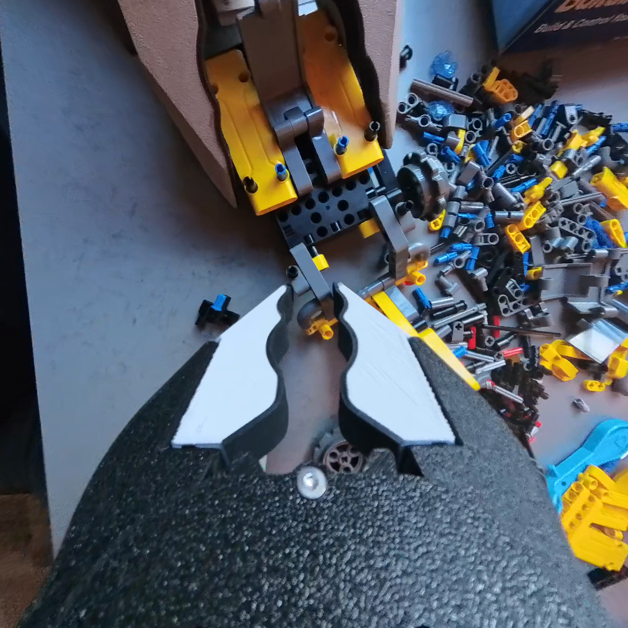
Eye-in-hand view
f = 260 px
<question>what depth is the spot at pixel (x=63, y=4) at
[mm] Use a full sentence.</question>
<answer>The spot at pixel (x=63, y=4) appears at a camera distance of 142 millimetres.</answer>
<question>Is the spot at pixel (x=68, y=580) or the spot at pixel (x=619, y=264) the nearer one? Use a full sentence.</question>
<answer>Between the spot at pixel (x=68, y=580) and the spot at pixel (x=619, y=264), the lens is nearest to the spot at pixel (x=68, y=580).</answer>
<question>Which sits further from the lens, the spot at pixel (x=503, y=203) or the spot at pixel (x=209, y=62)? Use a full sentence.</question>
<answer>Depth comparison of the spot at pixel (x=209, y=62) and the spot at pixel (x=503, y=203): the farther is the spot at pixel (x=503, y=203).</answer>
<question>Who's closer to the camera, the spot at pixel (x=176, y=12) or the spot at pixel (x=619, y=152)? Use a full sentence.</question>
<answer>In this photo, of the spot at pixel (x=176, y=12) and the spot at pixel (x=619, y=152), the one closer to the camera is the spot at pixel (x=176, y=12).</answer>
